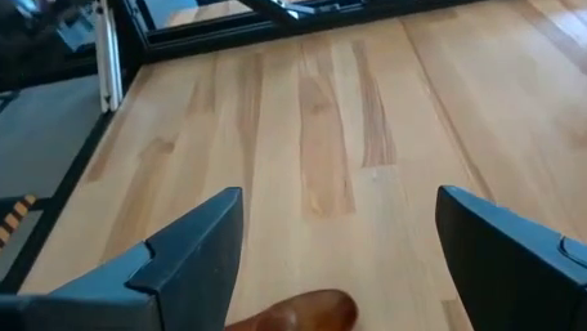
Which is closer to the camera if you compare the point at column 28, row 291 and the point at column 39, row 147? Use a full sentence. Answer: When the point at column 28, row 291 and the point at column 39, row 147 are compared by distance to the camera, the closer is the point at column 28, row 291.
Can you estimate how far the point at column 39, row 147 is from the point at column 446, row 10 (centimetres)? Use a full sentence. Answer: The distance separating the point at column 446, row 10 and the point at column 39, row 147 is roughly 54.0 cm.
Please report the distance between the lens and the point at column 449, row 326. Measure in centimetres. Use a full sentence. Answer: Measured from the camera, the point at column 449, row 326 is 25.2 cm away.
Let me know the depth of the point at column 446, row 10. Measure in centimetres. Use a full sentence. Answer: The photo places the point at column 446, row 10 at a depth of 54.2 cm.
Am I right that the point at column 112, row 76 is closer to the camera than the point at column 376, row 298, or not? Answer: No.
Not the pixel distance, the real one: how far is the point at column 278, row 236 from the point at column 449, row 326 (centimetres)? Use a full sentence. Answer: A string stretched from the point at column 278, row 236 to the point at column 449, row 326 would measure 13.6 cm.
